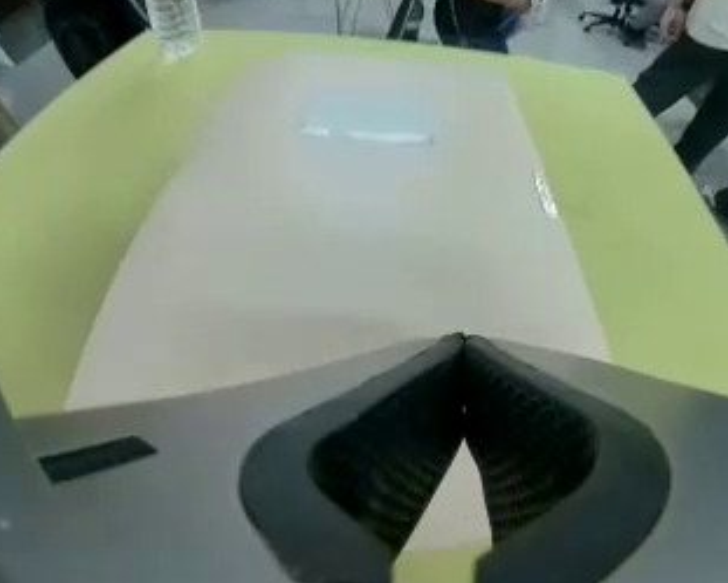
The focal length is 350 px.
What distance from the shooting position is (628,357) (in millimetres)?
205

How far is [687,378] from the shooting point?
0.19 meters

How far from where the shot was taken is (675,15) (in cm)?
60.0

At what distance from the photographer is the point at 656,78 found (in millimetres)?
807

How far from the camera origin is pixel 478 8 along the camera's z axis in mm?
1129

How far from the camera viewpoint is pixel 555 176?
11.25 inches

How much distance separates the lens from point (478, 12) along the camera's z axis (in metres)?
1.15

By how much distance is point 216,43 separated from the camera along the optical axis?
44.9cm
